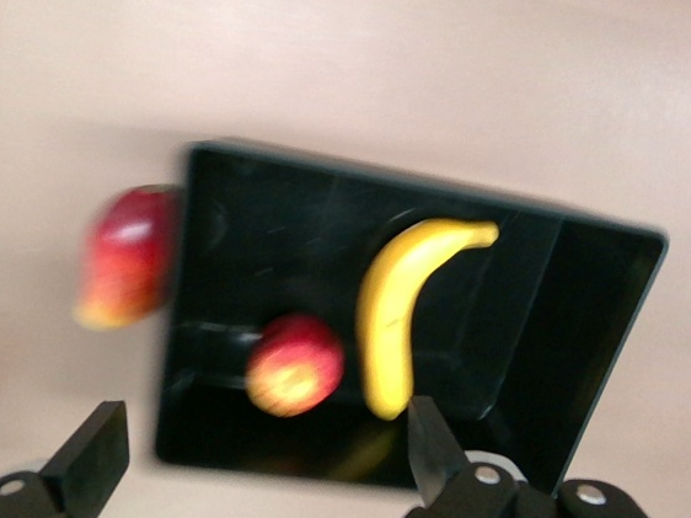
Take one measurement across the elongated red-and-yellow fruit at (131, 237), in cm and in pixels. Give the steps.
Physical size ≈ 11.2 cm
Endpoints: (117, 328), (140, 187)
Size in pixels = √((140 - 117)² + (328 - 187)²) = 143 px
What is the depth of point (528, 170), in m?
0.39
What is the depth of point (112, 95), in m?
0.35
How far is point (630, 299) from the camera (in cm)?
33.2
